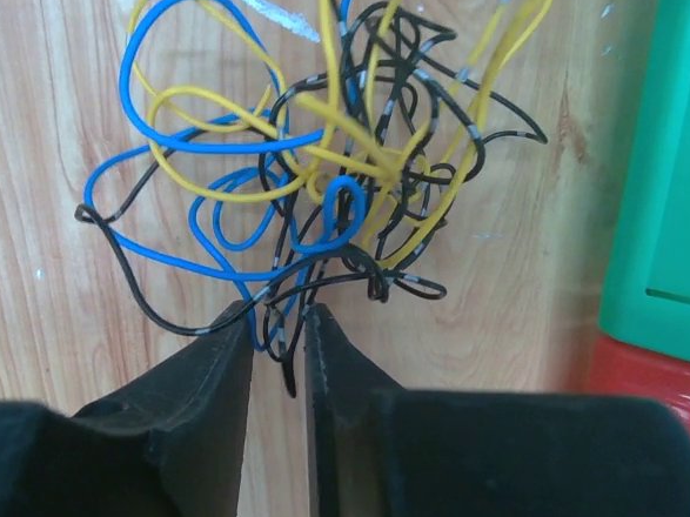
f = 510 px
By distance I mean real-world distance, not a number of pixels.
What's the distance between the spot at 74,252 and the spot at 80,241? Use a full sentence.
The spot at 74,252 and the spot at 80,241 are 0.4 centimetres apart.
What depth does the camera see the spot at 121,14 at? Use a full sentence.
Looking through the camera, the spot at 121,14 is about 12.7 centimetres away.
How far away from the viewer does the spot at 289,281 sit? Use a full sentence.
The camera's distance to the spot at 289,281 comes out to 15.4 centimetres.
